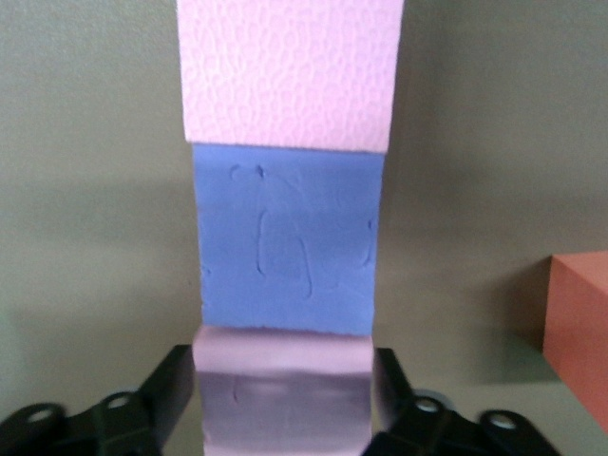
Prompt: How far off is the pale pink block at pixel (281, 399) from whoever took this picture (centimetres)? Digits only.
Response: 13.0

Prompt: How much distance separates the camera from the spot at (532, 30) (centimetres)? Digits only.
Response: 14.3

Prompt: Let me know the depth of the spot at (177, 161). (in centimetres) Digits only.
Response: 16.9

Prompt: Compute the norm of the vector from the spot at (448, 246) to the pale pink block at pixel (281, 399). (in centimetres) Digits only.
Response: 10.3

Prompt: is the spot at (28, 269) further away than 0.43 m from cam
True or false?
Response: False

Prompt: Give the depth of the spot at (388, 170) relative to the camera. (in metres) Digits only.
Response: 0.165

